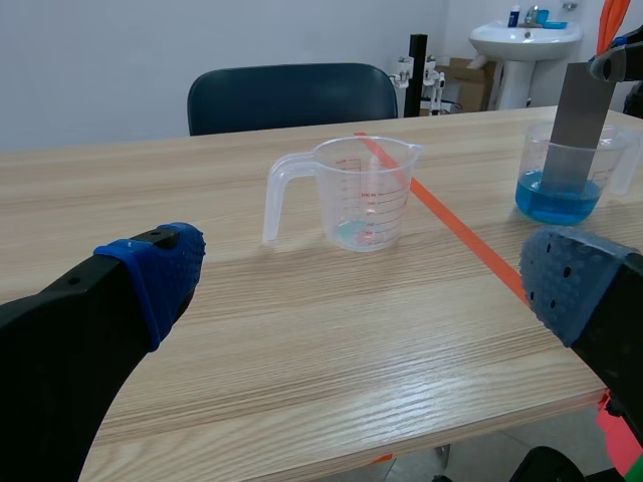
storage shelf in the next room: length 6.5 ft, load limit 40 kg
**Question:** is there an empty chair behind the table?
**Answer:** yes, there's an empty dark chair behind the table.

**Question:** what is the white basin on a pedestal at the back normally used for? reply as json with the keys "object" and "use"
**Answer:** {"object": "sink", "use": "washing hands"}

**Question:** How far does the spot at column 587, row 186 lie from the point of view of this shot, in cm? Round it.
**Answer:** Approximately 38 cm.

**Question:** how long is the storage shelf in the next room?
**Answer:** the storage shelf in the next room is 6.5 ft long.

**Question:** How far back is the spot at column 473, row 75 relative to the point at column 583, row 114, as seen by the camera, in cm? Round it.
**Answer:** Depth difference is 218 cm.

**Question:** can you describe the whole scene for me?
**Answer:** a light wooden table holds two clear plastic measuring cups, one of them with blue liquid and a flat grey piece standing in it. an orange strip runs across the tabletop, and dark gripper fingers with blue textured tips reach in from both sides. behind the table there's a dark chair, a pale wall and a white sink.

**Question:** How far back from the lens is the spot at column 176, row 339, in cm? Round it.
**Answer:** It's roughly 28 cm from the lens.

